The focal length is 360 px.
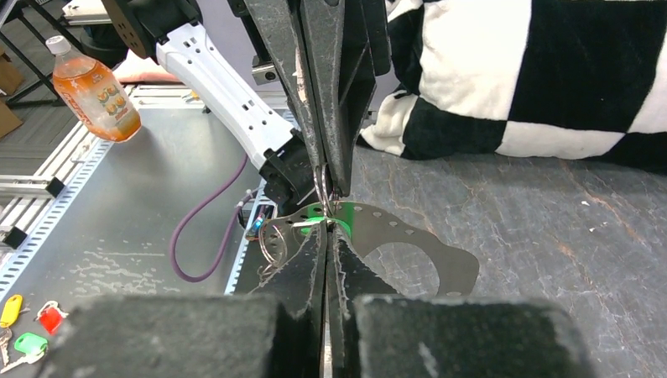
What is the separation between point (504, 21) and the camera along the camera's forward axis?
0.446 metres

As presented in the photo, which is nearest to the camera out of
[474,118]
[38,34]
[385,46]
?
[385,46]

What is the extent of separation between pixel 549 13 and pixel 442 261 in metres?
0.332

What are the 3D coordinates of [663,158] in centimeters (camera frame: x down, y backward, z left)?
(-4.4, -51.6, -47.0)

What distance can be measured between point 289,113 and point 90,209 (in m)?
0.397

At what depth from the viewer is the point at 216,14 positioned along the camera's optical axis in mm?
687

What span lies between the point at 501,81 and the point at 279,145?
0.300 m

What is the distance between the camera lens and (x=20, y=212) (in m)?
0.633

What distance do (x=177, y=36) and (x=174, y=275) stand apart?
327 millimetres

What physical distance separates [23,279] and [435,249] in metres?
0.618

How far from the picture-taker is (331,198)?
156mm

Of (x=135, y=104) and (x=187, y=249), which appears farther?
(x=135, y=104)

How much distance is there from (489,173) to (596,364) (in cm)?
29.3

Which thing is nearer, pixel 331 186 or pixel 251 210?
pixel 331 186

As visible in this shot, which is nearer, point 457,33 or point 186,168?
point 457,33

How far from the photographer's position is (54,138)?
204.7 centimetres

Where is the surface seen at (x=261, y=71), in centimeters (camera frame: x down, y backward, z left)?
(-6.5, -20.2, 4.0)

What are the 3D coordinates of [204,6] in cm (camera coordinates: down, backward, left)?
(-34.1, -67.3, 24.2)

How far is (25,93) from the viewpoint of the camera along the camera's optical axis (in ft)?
7.548

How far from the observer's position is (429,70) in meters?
0.522

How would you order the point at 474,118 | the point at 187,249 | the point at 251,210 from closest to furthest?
the point at 474,118
the point at 187,249
the point at 251,210

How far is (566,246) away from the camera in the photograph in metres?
0.501

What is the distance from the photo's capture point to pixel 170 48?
43.2 cm
